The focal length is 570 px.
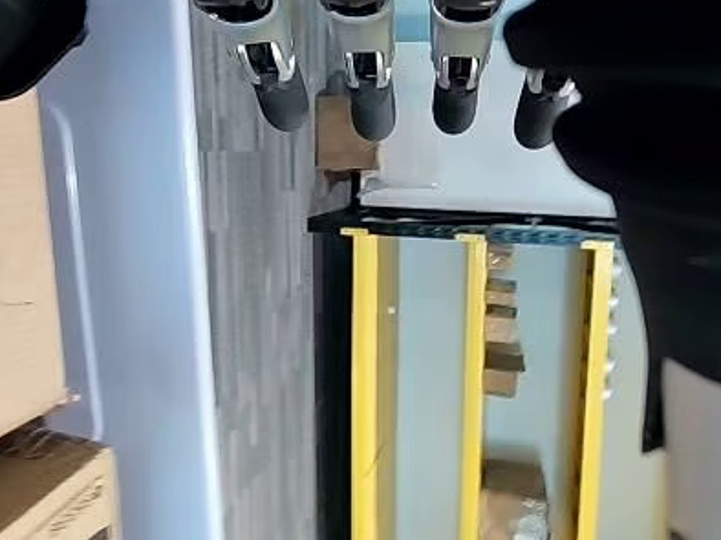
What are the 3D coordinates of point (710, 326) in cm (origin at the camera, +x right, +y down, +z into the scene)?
(3.7, 0.6, 5.9)

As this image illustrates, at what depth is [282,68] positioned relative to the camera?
0.16 meters

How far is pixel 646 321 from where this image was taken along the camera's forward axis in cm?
6.9

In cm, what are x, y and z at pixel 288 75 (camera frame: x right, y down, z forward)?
(-2.1, -5.7, 16.7)

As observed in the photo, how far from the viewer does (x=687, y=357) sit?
63mm

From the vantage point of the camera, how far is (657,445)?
76 mm

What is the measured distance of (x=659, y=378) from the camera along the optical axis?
6.9 centimetres

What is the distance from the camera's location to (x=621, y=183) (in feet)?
0.20

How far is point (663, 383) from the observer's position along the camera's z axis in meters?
0.07

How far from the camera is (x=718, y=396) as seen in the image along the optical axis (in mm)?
61

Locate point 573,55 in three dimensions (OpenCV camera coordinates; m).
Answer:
(0.023, -0.023, 0.059)

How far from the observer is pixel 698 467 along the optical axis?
0.215 ft
